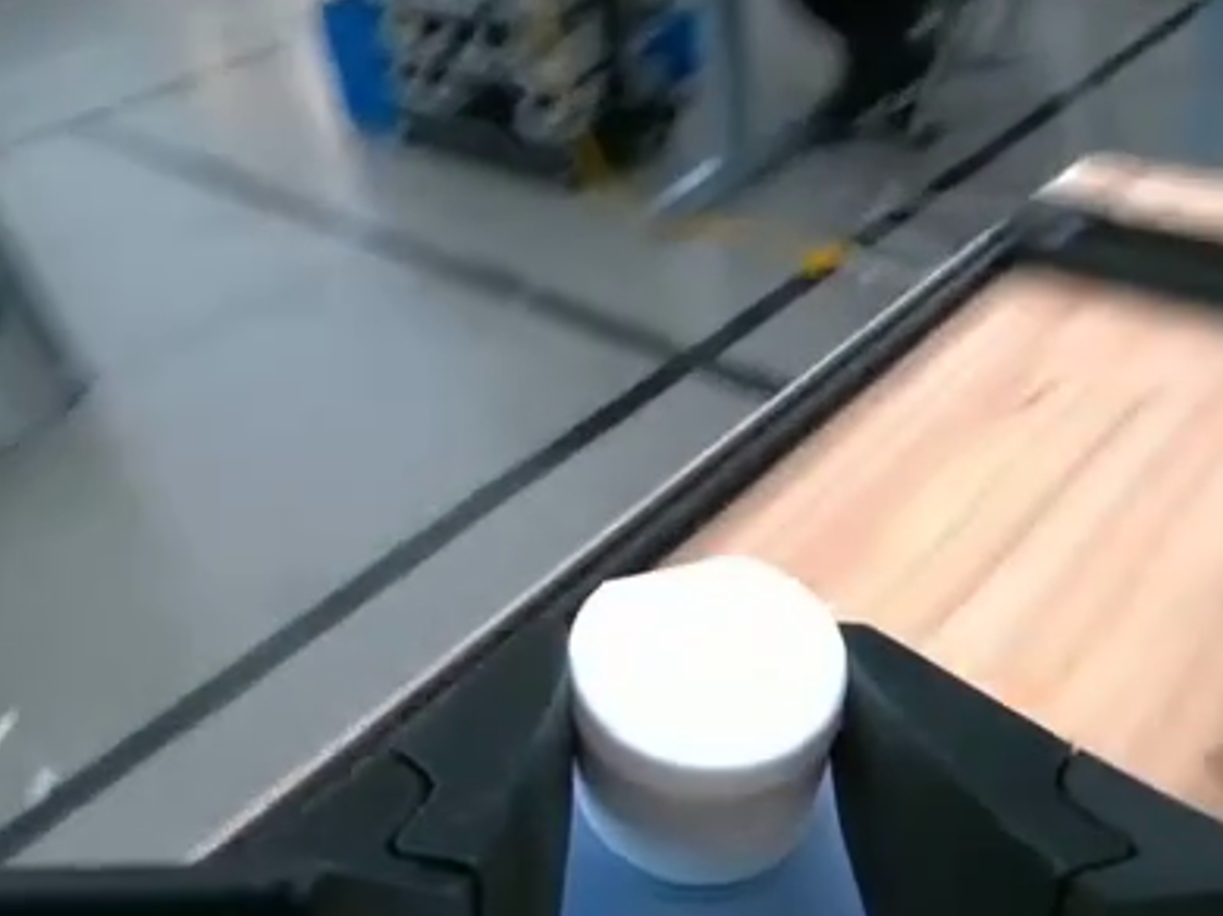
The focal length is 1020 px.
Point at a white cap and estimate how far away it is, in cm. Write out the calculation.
Position in the image: (704, 644)
Edge pixels: (700, 563), (725, 879)
Apparent span = sqrt((725 - 700)^2 + (879 - 563)^2) = 317 px
Physical span ≈ 3.0 cm
Distance = focal length * physical span / apparent span = 1020 * 3.0 / 317 = 9.7 cm
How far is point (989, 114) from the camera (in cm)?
303.0
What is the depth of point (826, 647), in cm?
9.6
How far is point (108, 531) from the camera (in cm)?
202.7
